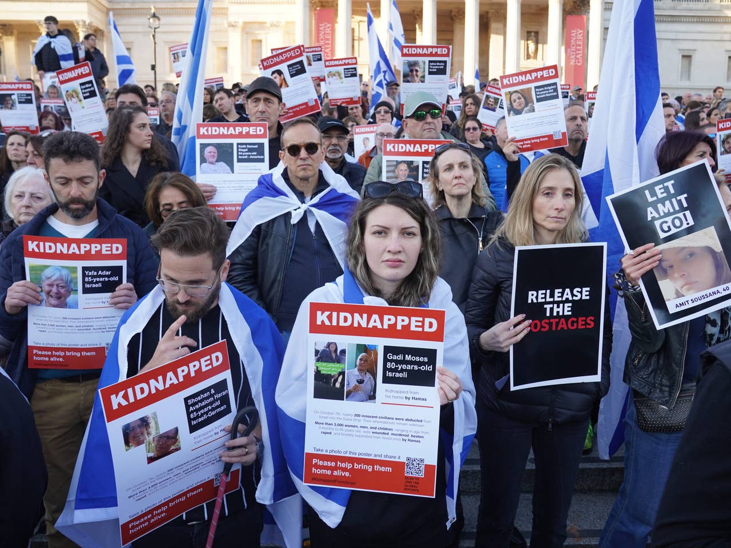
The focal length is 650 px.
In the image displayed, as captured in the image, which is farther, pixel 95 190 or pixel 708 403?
pixel 95 190

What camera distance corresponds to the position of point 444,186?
4.05 meters

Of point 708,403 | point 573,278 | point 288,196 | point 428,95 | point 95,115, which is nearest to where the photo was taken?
point 708,403

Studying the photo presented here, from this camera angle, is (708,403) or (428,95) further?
(428,95)

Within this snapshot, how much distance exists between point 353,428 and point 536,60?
1955 inches

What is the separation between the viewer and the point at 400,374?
2.23 m

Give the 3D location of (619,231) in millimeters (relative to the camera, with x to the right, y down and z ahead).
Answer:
(1121, -187, 2862)

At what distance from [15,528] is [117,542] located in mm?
578

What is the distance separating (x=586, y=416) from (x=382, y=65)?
966 cm

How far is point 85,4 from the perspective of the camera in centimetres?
4702

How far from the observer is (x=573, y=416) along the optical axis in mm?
3180

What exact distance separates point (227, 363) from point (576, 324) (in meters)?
1.62

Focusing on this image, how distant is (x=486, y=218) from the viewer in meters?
4.09

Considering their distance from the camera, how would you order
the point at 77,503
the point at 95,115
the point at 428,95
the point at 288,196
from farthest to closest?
the point at 95,115
the point at 428,95
the point at 288,196
the point at 77,503

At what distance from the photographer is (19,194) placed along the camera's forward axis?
385 centimetres

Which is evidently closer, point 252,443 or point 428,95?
point 252,443

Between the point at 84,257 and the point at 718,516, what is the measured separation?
2.76 metres

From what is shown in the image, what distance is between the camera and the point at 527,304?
2.96 meters

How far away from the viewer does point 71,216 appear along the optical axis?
132 inches

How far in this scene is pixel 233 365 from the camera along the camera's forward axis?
2651mm

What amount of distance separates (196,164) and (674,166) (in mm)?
3458

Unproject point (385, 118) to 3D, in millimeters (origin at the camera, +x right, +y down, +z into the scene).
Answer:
(284, -2168, 9106)

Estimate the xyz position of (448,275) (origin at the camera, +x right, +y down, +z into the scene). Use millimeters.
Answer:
(491, 12, 3880)
